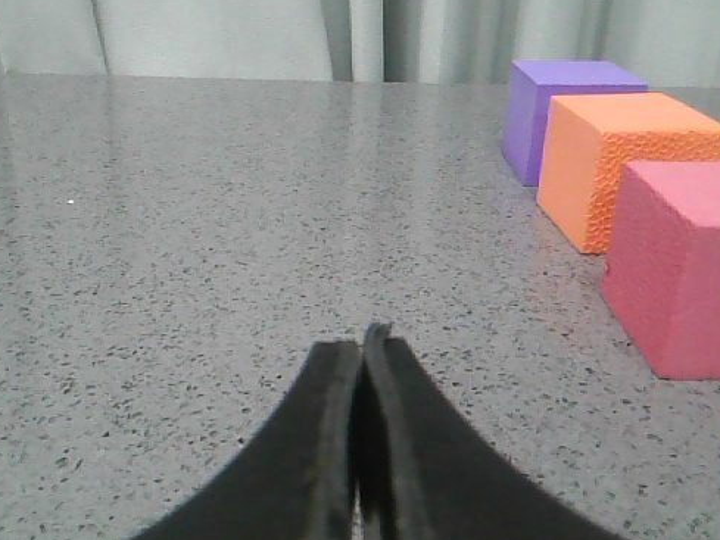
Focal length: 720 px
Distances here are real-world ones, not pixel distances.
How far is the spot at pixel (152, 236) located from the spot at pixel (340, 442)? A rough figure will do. 0.28 meters
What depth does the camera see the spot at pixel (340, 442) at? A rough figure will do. 0.09 meters
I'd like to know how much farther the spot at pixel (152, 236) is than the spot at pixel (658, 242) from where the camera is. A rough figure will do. 0.10 meters
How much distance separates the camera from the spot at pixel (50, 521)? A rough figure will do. 0.20 meters
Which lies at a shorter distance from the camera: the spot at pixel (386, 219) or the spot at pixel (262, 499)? the spot at pixel (262, 499)
